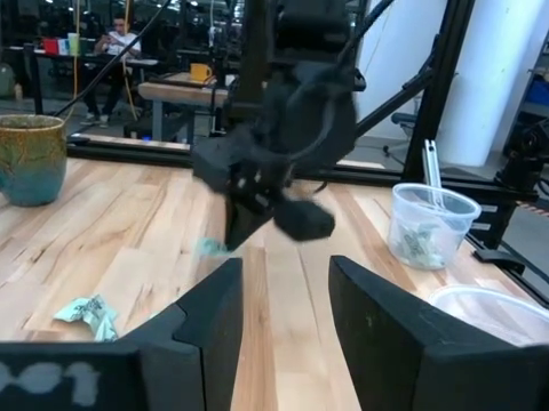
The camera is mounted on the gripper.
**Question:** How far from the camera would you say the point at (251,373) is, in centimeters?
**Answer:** 28.1 centimeters

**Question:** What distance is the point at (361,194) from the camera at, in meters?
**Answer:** 0.740 meters

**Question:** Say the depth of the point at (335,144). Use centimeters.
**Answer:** 29.6 centimeters

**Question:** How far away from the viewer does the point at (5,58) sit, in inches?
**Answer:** 149.4 inches

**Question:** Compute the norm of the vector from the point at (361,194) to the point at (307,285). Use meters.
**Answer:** 0.372 meters

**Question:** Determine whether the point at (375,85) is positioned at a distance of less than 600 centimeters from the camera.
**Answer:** yes

